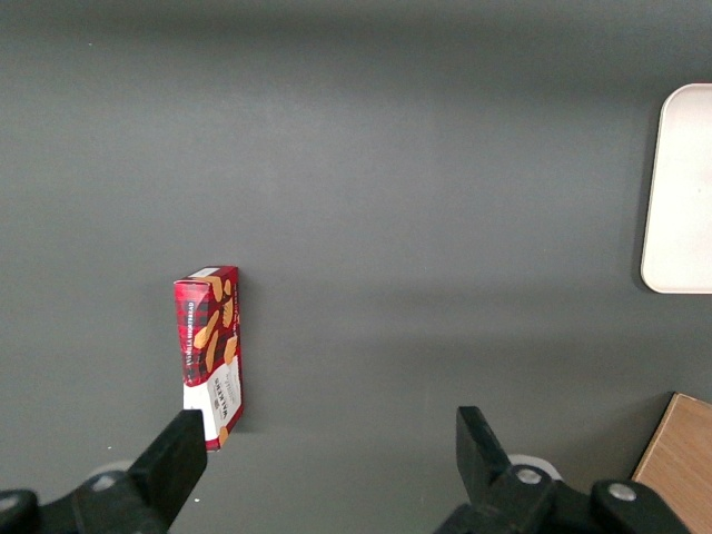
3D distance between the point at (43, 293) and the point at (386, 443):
48.4 cm
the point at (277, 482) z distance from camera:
59.1 cm
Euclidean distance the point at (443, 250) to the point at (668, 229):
28.5 cm
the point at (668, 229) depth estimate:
54.0 cm
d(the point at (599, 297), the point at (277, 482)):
49.5 cm
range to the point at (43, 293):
54.2 cm
